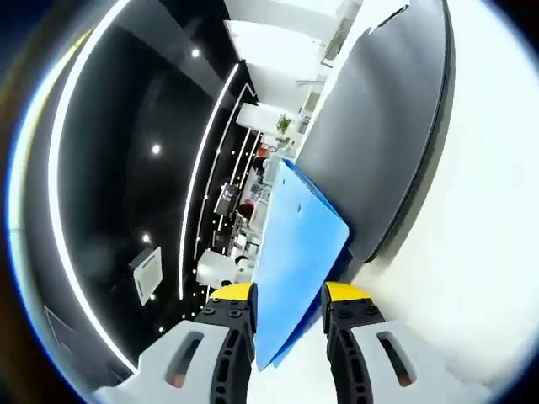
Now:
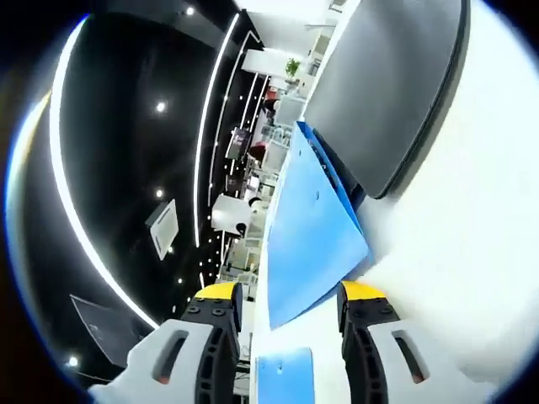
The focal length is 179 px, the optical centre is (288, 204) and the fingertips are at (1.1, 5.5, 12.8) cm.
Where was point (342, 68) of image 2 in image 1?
[333, 116]
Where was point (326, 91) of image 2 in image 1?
[317, 139]
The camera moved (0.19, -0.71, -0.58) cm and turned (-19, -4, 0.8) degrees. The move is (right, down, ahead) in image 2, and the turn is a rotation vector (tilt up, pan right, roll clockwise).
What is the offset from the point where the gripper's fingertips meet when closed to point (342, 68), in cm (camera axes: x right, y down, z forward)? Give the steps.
Match in image 1: (333, 116)
Lens distortion: too large to triangulate
Depth ~ 17.7 cm
Right of the camera ~ 7.0 cm
Down from the camera ~ -17.9 cm
Offset = (right, down, depth) - fingertips = (7.0, -17.9, 17.7) - (1.1, 5.5, 12.8) = (5.9, -23.4, 4.9) cm
Between the fingers? no
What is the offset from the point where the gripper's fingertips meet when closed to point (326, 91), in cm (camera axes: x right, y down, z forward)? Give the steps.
Match in image 1: (317, 139)
Lens distortion: too large to triangulate
Depth ~ 21.6 cm
Right of the camera ~ 5.4 cm
Down from the camera ~ -16.3 cm
Offset = (right, down, depth) - fingertips = (5.4, -16.3, 21.6) - (1.1, 5.5, 12.8) = (4.3, -21.8, 8.8) cm
Between the fingers? no
